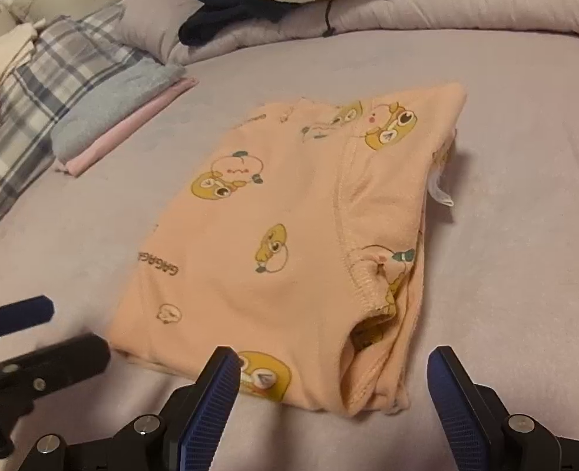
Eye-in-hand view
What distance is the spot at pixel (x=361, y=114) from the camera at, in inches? Estimated at 6.7 inches.
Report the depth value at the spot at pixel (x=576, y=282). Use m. About 0.115 meters.
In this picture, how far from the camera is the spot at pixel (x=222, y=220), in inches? It's about 6.8 inches away.
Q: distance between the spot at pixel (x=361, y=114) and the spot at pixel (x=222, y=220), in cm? roughly 8.3 centimeters
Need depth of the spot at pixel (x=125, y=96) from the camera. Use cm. 46.5 centimeters from the camera.
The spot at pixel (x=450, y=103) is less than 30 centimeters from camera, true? yes
